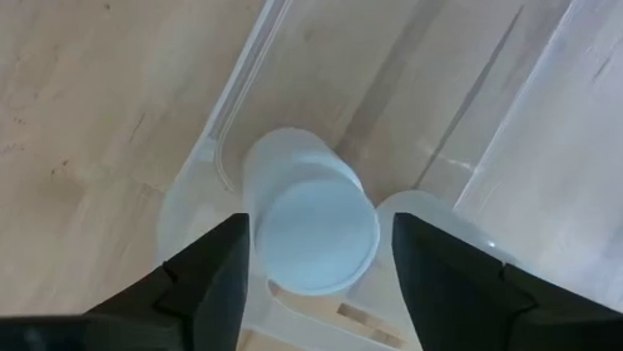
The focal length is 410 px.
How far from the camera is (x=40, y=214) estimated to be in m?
0.166

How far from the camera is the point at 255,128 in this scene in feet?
0.570

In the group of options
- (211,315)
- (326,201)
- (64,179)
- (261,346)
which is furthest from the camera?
(261,346)

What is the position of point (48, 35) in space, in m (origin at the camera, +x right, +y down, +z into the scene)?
(-0.101, -0.053, 0.149)

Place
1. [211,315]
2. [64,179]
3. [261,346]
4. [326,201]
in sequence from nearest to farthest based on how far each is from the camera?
[211,315] → [326,201] → [64,179] → [261,346]

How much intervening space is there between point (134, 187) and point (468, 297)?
14.2 cm

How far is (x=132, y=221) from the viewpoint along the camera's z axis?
17.4 cm

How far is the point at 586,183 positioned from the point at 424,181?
0.089 m

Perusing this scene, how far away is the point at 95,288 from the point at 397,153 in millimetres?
149

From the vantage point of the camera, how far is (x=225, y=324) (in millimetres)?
79

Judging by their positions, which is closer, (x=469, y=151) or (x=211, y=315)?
(x=211, y=315)

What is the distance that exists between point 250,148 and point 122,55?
0.206ft

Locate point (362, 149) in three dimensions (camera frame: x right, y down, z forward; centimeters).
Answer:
(2.3, -1.2, 18.5)

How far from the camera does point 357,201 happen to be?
0.353 feet

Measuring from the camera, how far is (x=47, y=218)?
6.55 inches

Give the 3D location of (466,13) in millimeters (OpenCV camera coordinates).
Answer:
(67, -71, 178)

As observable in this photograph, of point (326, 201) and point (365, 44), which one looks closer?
point (326, 201)

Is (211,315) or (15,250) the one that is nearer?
(211,315)

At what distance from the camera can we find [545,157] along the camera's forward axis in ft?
0.672

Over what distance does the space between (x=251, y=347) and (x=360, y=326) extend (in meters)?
0.056

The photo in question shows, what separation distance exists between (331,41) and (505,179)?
0.110 m

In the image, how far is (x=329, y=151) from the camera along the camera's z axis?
175 mm

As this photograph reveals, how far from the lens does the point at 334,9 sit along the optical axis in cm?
16.7
